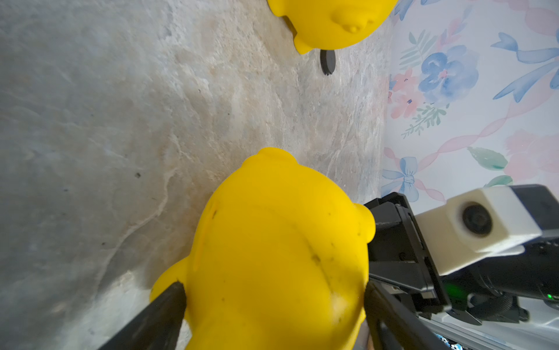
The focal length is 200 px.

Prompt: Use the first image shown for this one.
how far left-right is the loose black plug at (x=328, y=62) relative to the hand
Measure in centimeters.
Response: 6.8 cm to the right

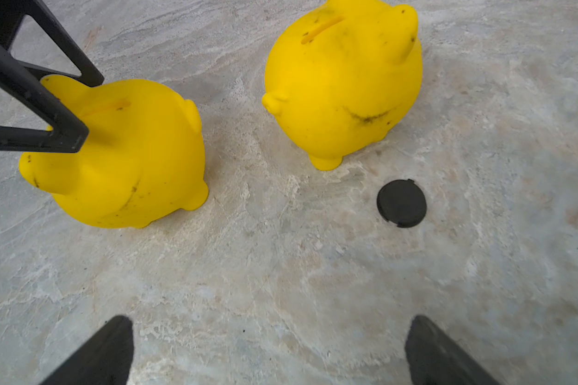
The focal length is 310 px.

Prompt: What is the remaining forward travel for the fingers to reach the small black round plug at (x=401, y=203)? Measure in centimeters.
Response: 13.6 cm

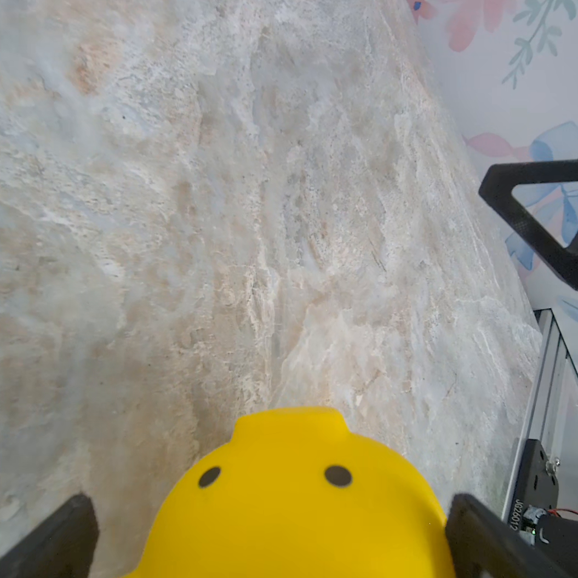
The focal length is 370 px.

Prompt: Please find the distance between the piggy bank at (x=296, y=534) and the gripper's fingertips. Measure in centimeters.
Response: 1.3 cm

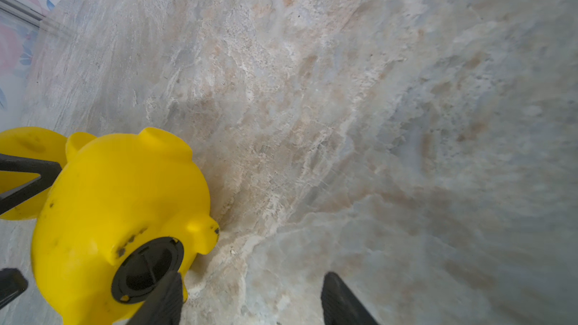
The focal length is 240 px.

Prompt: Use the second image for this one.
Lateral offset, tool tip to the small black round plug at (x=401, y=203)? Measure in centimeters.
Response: 9.7 cm to the right

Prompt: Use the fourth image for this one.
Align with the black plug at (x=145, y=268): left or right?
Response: left

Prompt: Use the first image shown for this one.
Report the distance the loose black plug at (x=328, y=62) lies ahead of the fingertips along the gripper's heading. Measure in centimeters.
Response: 22.4 cm

